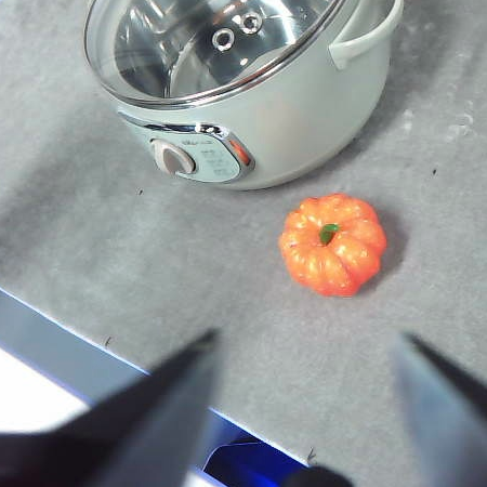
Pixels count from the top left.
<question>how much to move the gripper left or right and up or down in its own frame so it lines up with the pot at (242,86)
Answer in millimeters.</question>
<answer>left: 44mm, then up: 54mm</answer>
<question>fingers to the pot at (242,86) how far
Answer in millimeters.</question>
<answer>248mm</answer>
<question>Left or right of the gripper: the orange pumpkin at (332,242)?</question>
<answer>right</answer>
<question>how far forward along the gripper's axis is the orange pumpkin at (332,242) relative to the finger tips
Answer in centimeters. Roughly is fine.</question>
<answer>22cm</answer>
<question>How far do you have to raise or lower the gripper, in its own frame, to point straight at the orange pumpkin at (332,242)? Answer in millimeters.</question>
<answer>down: 57mm</answer>
